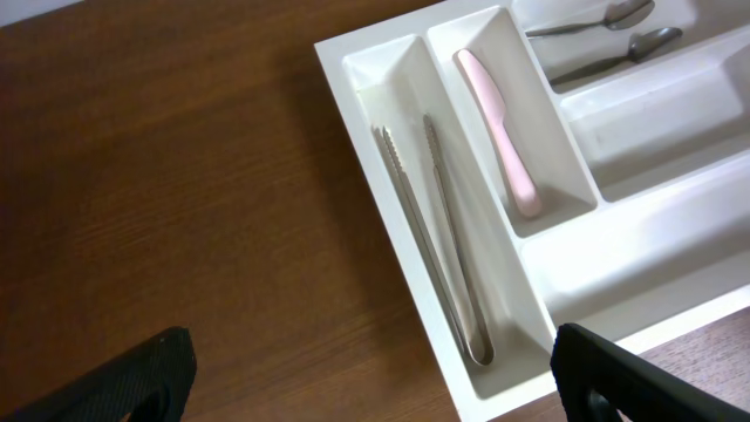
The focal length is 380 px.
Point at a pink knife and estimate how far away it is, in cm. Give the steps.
Pixel: (483, 86)
Endpoints: (469, 52), (535, 216)
Size in the image = sqrt((535 - 469)^2 + (216 - 52)^2) = 177 px
True size: about 17.2 cm
Distance = focal length * true size / size in the image = 380 * 17.2 / 177 = 36.9 cm
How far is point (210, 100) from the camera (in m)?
0.364
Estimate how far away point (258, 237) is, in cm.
34.7
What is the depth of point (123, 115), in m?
0.359
